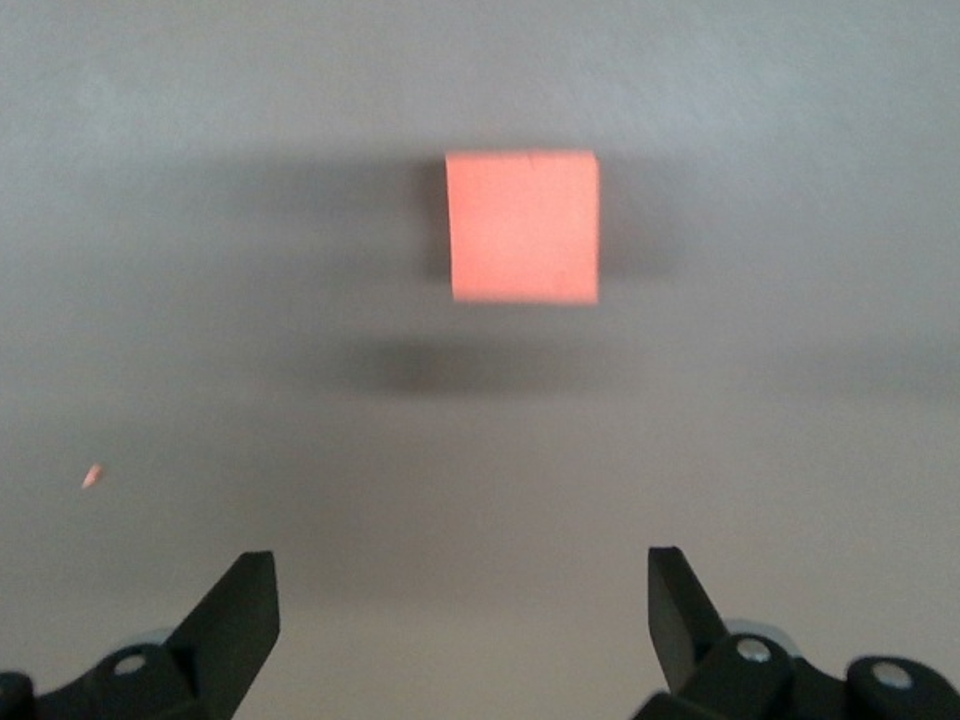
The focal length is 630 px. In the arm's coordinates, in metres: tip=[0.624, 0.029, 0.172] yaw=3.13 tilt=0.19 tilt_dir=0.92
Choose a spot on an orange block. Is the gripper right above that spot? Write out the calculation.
Orange block: at (523, 229)
Where the gripper would land: (521, 347)
Offset right in the image ~ 0.005 m
Offset up in the image ~ 0.071 m
Image right, in the arm's axes = (cos(yaw), sin(yaw)) = (cos(3.13), sin(3.13)) = (-1.000, 0.012)
Image up, in the arm's axes = (-sin(yaw), cos(yaw)) = (-0.012, -1.000)
Move = offset right * image right + offset up * image up = 0.005 * (-1.000, 0.012) + 0.071 * (-0.012, -1.000) = (-0.006, -0.071) m
New position = tip + move = (0.624, 0.029) + (-0.006, -0.071) = (0.618, -0.042) m
Length of the move = sqrt((-0.006)**2 + (-0.071)**2) = 0.071 m
Lined up (within 0.02 m)? 0.071 >= 0.02, so no
